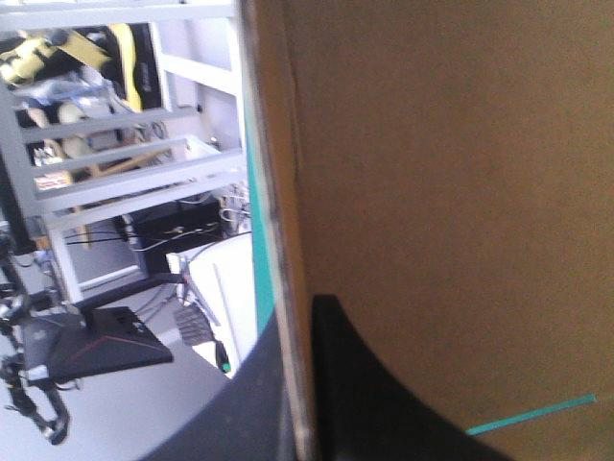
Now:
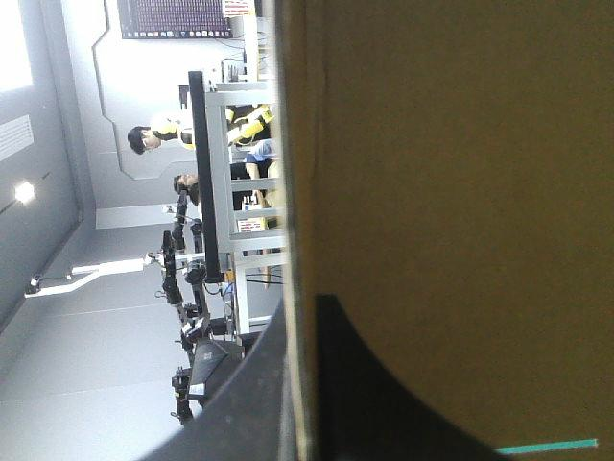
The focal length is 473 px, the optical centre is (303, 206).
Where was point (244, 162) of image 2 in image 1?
[25, 109]
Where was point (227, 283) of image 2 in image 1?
[43, 251]
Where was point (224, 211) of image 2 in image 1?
[21, 170]
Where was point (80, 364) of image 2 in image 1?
out of view
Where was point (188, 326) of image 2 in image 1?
[4, 308]
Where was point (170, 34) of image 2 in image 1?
out of view
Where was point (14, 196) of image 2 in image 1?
out of view
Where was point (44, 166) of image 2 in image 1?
out of view
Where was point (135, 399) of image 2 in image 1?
out of view
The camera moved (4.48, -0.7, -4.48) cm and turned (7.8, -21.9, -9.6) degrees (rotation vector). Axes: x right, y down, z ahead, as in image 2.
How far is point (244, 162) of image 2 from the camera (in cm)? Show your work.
In image 1: (25, 109)
Lens distortion: small
Corrected for the turn = (25, 109) rotated by (-7.8, 21.9, 9.6) degrees = (246, 158)
Shift in y = 158 - 162 = -4 px, too small to triangulate
Estimated depth ≈ 307.1 cm
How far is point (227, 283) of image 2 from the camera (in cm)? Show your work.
In image 1: (43, 251)
Lens distortion: small
Corrected for the turn = (43, 251) rotated by (-7.8, 21.9, 9.6) degrees = (235, 283)
Shift in x = 235 - 227 = 8 px, too small to triangulate
Estimated depth ≈ 188.4 cm
